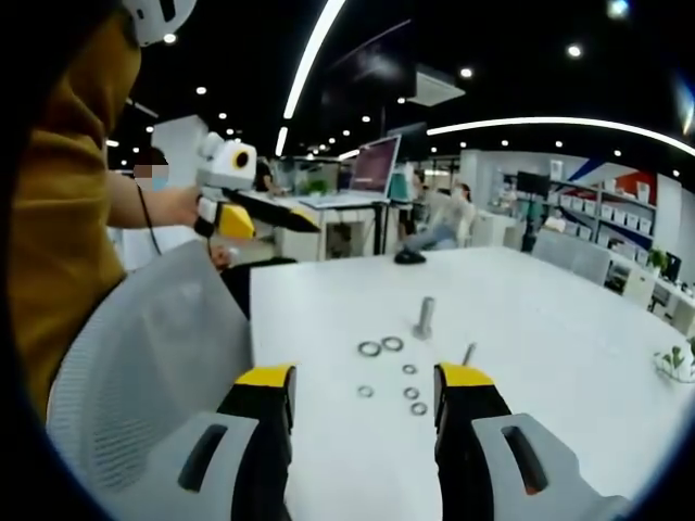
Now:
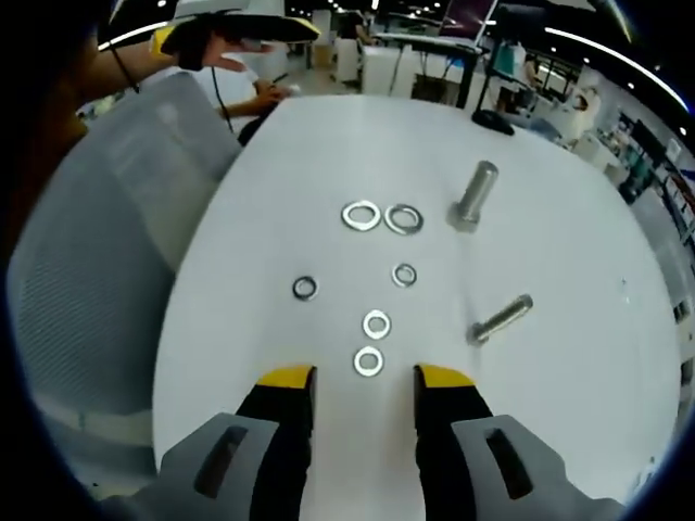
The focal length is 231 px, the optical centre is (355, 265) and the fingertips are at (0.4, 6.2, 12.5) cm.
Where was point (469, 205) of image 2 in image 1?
[424, 324]
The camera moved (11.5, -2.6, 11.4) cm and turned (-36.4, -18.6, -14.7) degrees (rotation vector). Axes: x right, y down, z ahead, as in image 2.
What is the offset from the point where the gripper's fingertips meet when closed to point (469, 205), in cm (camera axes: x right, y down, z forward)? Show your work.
Same point in image 1: (424, 324)
Lens distortion: too large to triangulate
Depth by eye ≈ 17.6 cm
Right of the camera ≈ 9.8 cm
Down from the camera ≈ -5.1 cm
From the fingertips = (right, down, depth) − fingertips = (9.8, -5.1, 17.6) − (0.4, 6.2, 12.5) = (9.4, -11.3, 5.1) cm
Between the fingers? no
